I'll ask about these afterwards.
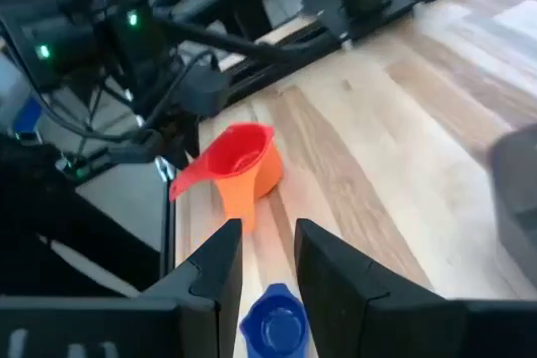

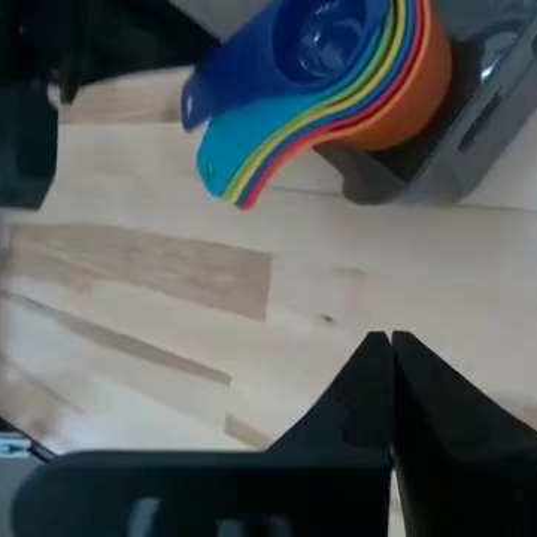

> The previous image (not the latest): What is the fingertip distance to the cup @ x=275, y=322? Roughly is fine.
19 centimetres
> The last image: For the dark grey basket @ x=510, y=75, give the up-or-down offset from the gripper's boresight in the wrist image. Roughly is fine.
up by 6 centimetres
